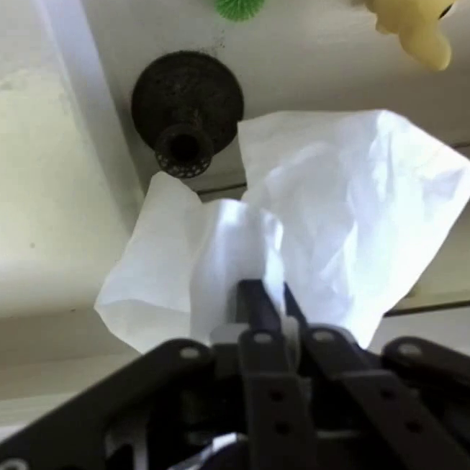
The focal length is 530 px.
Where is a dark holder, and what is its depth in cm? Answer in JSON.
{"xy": [188, 99], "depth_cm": 44.0}
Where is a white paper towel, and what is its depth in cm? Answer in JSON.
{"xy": [335, 227], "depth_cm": 16.4}
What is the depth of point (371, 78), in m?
0.428
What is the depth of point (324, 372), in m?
0.114
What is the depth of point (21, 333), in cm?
31.2
